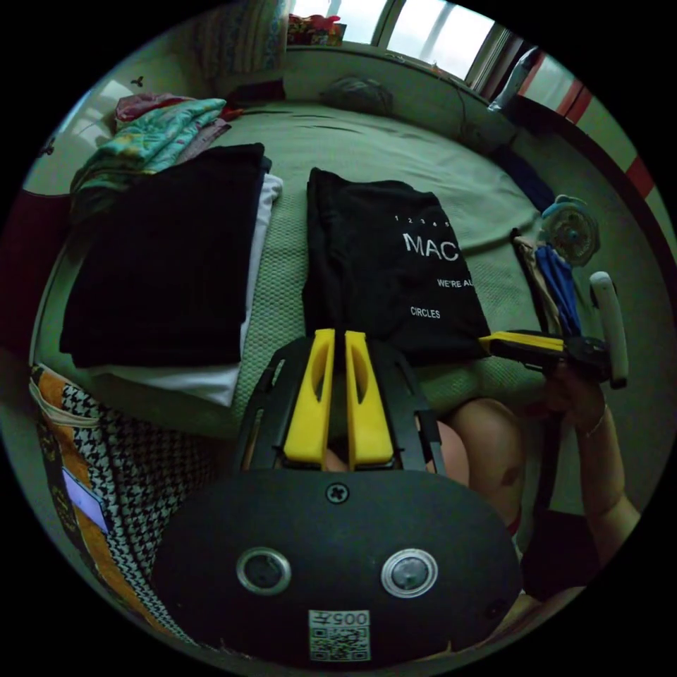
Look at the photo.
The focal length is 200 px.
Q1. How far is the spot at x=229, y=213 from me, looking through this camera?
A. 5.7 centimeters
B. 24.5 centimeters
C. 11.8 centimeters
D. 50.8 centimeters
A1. B. 24.5 centimeters

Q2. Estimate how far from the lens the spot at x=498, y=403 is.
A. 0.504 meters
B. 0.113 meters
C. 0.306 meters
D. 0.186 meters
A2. C. 0.306 meters

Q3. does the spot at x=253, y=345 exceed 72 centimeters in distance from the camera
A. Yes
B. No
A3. B. No

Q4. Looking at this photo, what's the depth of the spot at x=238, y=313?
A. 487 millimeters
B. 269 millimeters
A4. B. 269 millimeters

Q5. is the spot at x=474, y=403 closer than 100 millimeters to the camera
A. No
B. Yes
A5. A. No

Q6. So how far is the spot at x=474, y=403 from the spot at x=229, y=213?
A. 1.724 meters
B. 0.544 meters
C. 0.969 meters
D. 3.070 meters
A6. B. 0.544 meters

